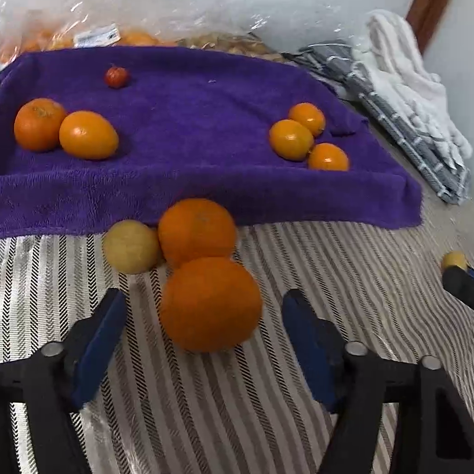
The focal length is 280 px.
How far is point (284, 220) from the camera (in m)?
0.18
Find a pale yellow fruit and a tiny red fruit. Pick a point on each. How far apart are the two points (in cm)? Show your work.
Pale yellow fruit: at (130, 246), depth ≈ 12.3 cm
Tiny red fruit: at (117, 76), depth ≈ 23.1 cm
Offset in the image plane ≈ 15.7 cm
Depth offset = 23.1 - 12.3 = 10.8 cm
Total distance = √(offset in the image plane² + depth offset²) = √(15.7² + 10.8²) = 19.1 cm
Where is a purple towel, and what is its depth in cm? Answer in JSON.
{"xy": [163, 187], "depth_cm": 13.6}
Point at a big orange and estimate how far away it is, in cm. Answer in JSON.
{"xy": [210, 304], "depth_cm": 9.7}
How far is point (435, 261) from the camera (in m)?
0.19
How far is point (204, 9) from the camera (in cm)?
30.1
